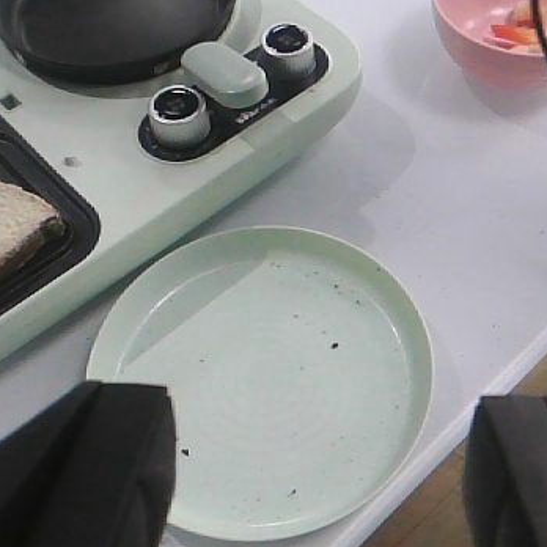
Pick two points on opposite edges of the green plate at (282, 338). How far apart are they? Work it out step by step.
True span ~ 17.9 cm
Edges: (195, 241), (347, 512)
Span in the image = sqrt((347 - 195)**2 + (512 - 241)**2) = 311 px
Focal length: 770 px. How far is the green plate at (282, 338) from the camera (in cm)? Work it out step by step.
Depth = focal length * true span / span in the image = 770 * 17.9 / 311 = 44.3 cm
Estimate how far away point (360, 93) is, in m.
0.561
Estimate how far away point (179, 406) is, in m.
0.416
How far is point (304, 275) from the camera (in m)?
0.463
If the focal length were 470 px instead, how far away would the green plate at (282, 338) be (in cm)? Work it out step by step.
Depth = focal length * true span / span in the image = 470 * 17.9 / 311 = 27.1 cm
